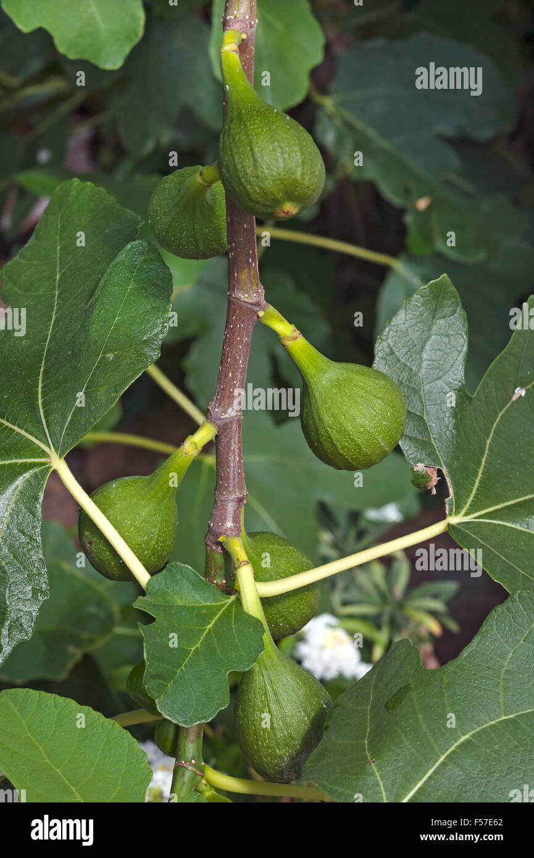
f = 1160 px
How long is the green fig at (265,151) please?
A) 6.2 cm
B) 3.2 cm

A) 6.2 cm

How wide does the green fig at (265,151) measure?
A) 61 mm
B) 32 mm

B) 32 mm

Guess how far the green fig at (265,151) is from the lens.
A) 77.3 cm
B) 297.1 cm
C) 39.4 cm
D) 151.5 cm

C) 39.4 cm

